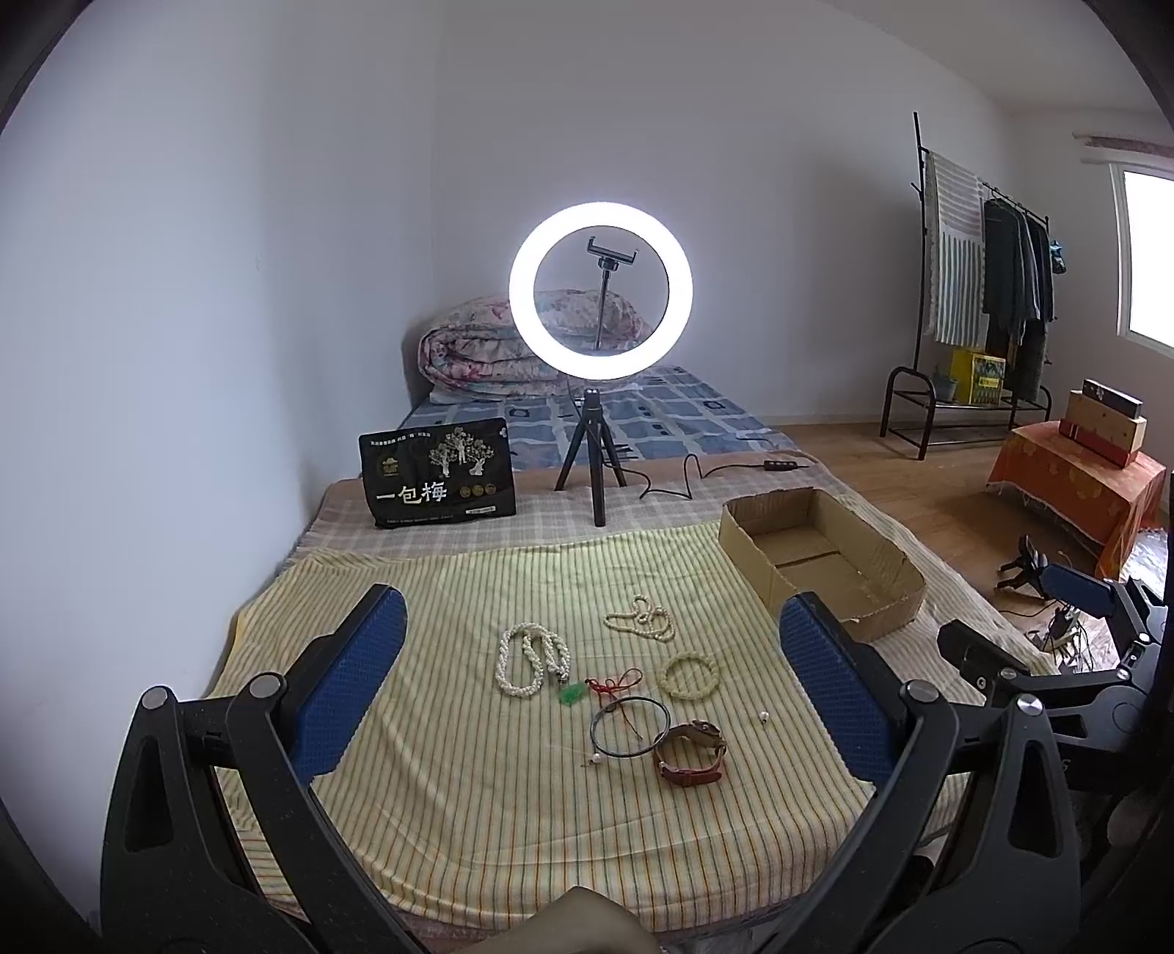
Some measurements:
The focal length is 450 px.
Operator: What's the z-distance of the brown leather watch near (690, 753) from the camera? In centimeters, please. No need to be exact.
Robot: Approximately 31 cm
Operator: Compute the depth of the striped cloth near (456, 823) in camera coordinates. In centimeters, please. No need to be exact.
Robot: Approximately 25 cm
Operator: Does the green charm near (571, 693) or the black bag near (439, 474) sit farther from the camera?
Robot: The black bag
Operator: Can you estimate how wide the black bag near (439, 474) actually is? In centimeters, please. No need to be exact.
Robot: Approximately 15 cm
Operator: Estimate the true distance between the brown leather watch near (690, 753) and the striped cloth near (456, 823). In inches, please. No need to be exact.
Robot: Approximately 8 in
